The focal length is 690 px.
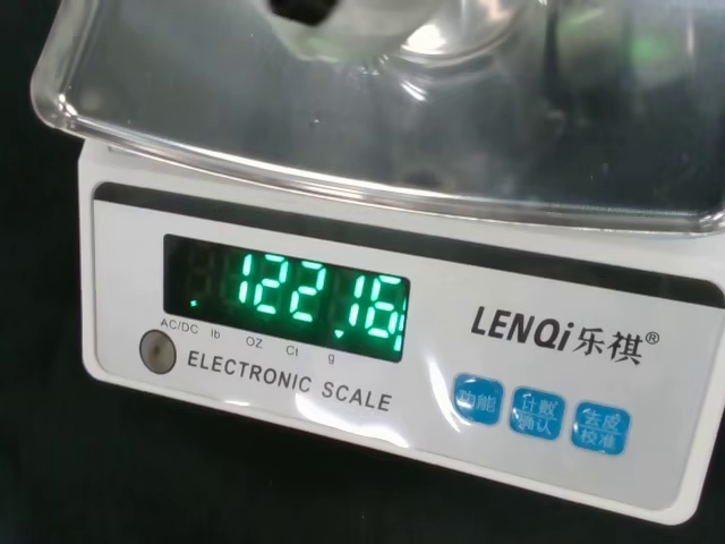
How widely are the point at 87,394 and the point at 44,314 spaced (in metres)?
0.037

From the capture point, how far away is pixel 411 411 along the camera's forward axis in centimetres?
19.9

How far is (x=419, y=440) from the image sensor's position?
20.0cm

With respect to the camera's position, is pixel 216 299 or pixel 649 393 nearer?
pixel 649 393

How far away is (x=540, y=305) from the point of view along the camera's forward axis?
180mm

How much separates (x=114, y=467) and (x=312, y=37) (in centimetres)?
15.8

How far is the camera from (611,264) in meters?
0.172

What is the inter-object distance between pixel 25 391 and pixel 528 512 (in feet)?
0.593

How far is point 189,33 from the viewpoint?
0.628 ft

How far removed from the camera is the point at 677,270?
0.167m

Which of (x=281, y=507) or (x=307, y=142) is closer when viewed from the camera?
(x=307, y=142)

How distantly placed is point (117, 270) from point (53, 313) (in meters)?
0.060

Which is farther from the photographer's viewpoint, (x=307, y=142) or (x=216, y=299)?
(x=216, y=299)

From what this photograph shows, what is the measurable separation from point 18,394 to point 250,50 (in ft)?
0.515

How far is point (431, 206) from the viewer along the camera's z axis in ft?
0.540

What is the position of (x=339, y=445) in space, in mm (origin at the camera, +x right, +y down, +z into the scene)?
(-9, 56, 225)

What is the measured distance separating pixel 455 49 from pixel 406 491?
0.132 meters

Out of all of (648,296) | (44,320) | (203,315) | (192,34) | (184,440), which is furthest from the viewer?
(44,320)

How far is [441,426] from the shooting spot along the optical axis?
0.197 m

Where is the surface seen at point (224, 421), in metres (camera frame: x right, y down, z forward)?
(-0.048, 0.050, 0.235)

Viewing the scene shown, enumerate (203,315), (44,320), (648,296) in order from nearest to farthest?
(648,296), (203,315), (44,320)

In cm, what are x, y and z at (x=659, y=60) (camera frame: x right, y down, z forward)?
(6.9, -5.0, 16.4)

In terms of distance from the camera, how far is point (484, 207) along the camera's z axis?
0.162 metres
